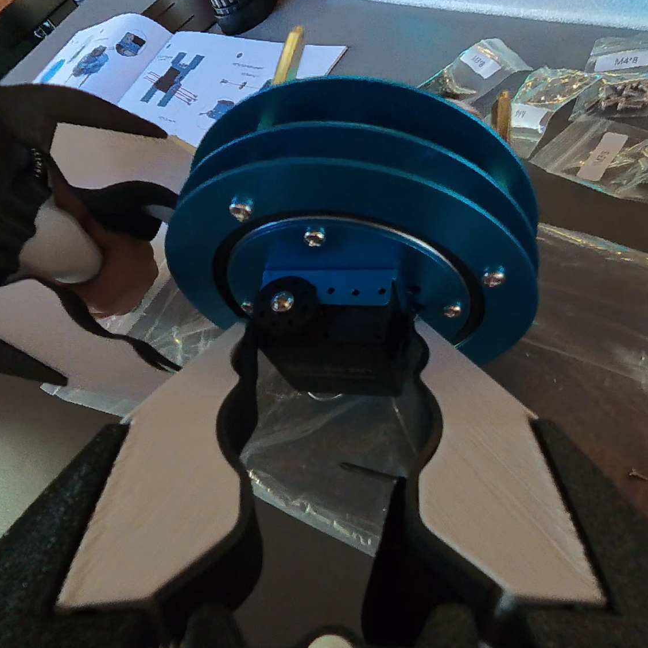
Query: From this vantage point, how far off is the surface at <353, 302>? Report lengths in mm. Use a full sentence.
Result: The z-distance from the camera to the surface at <353, 302> is 130 mm.
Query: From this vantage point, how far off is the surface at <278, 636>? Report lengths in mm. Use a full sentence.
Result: The z-distance from the camera to the surface at <278, 636> is 167 mm.
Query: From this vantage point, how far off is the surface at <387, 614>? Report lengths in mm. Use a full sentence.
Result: The z-distance from the camera to the surface at <387, 614> is 155 mm.
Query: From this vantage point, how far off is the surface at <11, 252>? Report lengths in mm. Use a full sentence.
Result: The z-distance from the camera to the surface at <11, 252> is 180 mm.
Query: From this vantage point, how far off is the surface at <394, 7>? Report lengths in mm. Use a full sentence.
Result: The z-distance from the camera to the surface at <394, 7> is 352 mm.
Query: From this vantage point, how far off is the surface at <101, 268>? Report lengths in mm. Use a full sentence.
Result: The z-distance from the camera to the surface at <101, 268> is 209 mm.
